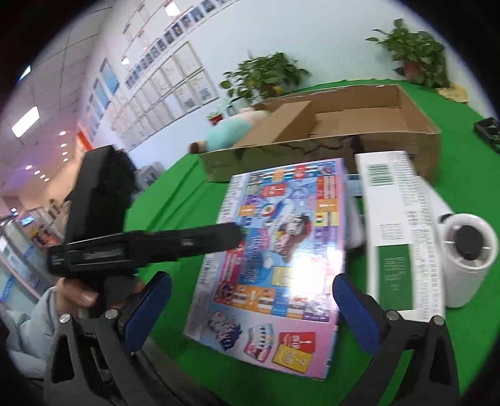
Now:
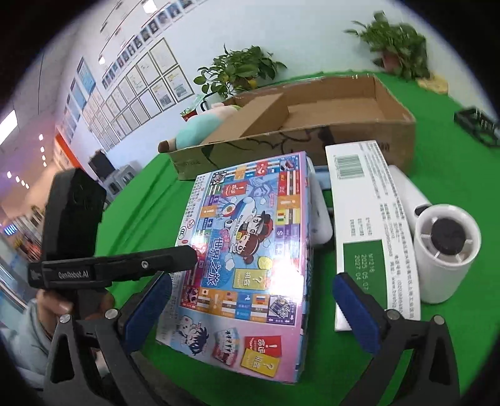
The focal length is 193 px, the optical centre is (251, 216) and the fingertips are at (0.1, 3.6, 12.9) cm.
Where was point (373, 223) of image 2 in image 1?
[401, 229]
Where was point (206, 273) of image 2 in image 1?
[243, 270]
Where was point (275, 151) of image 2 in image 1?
[308, 157]
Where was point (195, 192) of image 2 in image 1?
[232, 191]
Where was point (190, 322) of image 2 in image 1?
[223, 318]
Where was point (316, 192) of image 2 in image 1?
[349, 198]
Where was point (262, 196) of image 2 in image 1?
[301, 199]
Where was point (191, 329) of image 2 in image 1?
[223, 324]
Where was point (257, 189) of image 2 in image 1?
[296, 192]
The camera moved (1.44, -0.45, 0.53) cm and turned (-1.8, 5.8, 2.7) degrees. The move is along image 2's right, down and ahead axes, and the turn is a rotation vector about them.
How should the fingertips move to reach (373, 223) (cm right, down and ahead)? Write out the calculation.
Same point in image 1: (401, 229)
Lens distortion: too large to triangulate
Depth by eye ≈ 11.9 cm
Right of the camera ≈ 8.8 cm
Down from the camera ≈ 0.6 cm
Offset = (right, down, depth) - fingertips = (8.8, 0.6, 11.9) - (0.1, 3.6, 12.9) = (8.7, -3.0, -1.0) cm
Between the fingers? no
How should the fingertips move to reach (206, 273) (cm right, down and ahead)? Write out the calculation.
Same point in image 1: (243, 270)
Lens distortion: small
With the camera's turn undone = (243, 270) rotated by (1.8, -5.8, -2.7) degrees = (226, 265)
Disparity in x = 226 - 206 = 20 px
Pixels from centre = 226 - 251 = -25 px
Depth = (focal length · move right - pixels from centre · move ahead) / disparity = (193 · 1.44 - (-25) · 0.53) / 20 = (277.92 - (-13.25)) / 20 = 291.17 / 20 = 14.6 cm
Right of the camera ≈ -3.6 cm
Down from the camera ≈ 4.5 cm
Offset = (right, down, depth) - fingertips = (-3.6, 4.5, 14.6) - (0.1, 3.6, 12.9) = (-3.7, 0.9, 1.7) cm
Between the fingers? maybe
